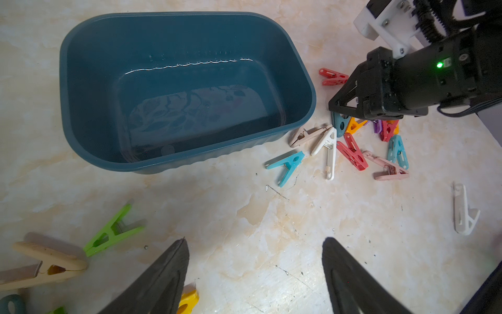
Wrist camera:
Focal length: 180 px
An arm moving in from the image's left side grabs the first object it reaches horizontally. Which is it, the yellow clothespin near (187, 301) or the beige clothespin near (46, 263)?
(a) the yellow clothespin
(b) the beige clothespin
b
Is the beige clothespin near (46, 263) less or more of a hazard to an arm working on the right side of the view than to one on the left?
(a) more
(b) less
b
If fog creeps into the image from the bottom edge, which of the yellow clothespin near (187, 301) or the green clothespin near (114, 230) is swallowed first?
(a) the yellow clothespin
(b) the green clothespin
a
